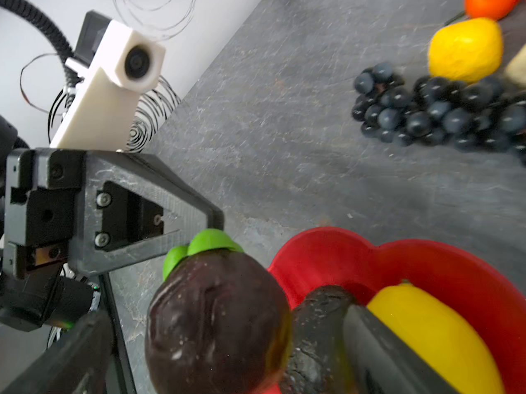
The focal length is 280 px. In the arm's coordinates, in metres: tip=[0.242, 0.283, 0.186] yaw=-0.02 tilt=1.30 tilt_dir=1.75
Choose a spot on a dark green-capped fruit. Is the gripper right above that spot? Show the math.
Dark green-capped fruit: at (217, 339)
Going straight down, the gripper lands at: (228, 322)
Error right in the picture ≈ -0.004 m
Error up in the picture ≈ -0.005 m
Picture right, in the arm's axes = (cos(yaw), sin(yaw)) = (cos(-0.02), sin(-0.02)) = (1.000, -0.020)
Picture up, in the arm's axes = (-sin(yaw), cos(yaw)) = (0.020, 1.000)
Move = error right · picture right + error up · picture up = -0.004 · (1.000, -0.020) + (-0.005) · (0.020, 1.000) = (-0.004, -0.005) m
New position = tip + move = (0.242, 0.283) + (-0.004, -0.005) = (0.238, 0.278) m
Distance to move = √((-0.004)² + (-0.005)²) = 0.006 m
Lined up (within 0.02 m)? 0.006 < 0.02, so yes
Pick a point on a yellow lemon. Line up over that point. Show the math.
Yellow lemon: at (465, 50)
Going straight down, the gripper lands at: (228, 322)
Error right in the picture ≈ 0.165 m
Error up in the picture ≈ 0.207 m
Picture right, in the arm's axes = (cos(yaw), sin(yaw)) = (cos(-0.02), sin(-0.02)) = (1.000, -0.020)
Picture up, in the arm's axes = (-sin(yaw), cos(yaw)) = (0.020, 1.000)
Move = error right · picture right + error up · picture up = 0.165 · (1.000, -0.020) + 0.207 · (0.020, 1.000) = (0.169, 0.204) m
New position = tip + move = (0.242, 0.283) + (0.169, 0.204) = (0.411, 0.487) m
Distance to move = √(0.169² + 0.204²) = 0.265 m
Lined up already (within 0.02 m)? 0.265 ≥ 0.02, so no
